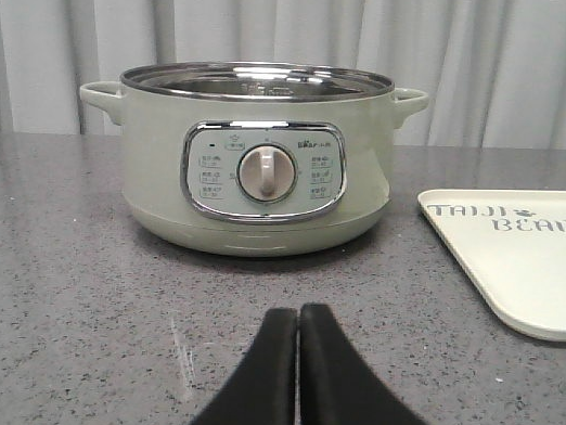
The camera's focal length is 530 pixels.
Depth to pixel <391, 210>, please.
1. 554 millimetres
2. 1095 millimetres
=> 1
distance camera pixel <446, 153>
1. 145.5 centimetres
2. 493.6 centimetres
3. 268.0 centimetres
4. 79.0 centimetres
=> 4
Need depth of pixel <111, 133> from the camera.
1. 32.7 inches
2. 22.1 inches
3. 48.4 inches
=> 1
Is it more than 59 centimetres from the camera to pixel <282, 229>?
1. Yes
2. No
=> 2
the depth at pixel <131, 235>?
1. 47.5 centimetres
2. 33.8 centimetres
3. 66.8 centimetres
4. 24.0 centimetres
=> 1
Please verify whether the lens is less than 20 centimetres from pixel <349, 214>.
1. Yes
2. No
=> 2
